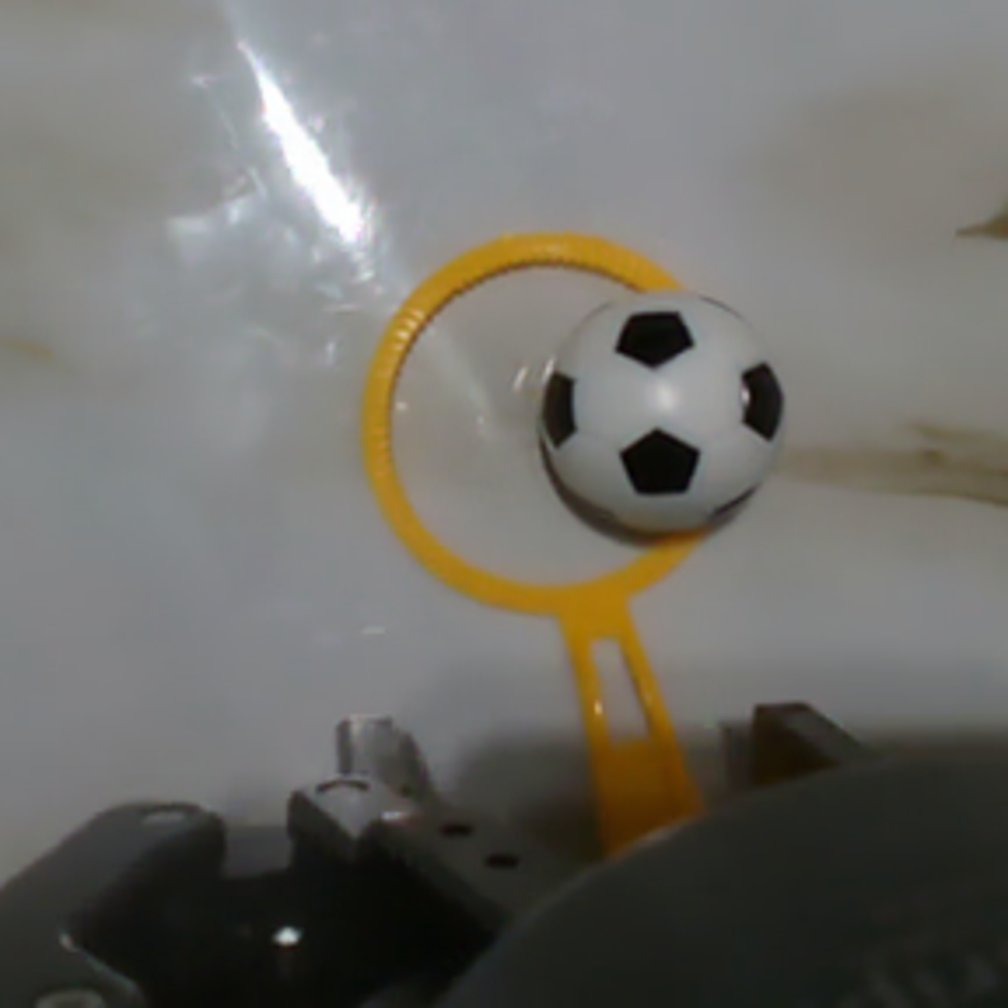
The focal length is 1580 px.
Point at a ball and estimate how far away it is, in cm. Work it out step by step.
Pixel: (659, 400)
Edge pixels: (544, 413), (782, 413)
Span in the image = 782 - 544 = 238 px
Real span ~ 3.3 cm
Depth = focal length * real span / span in the image = 1580 * 3.3 / 238 = 21.9 cm
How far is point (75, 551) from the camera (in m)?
0.256
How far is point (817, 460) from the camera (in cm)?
25.2
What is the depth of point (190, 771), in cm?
25.3
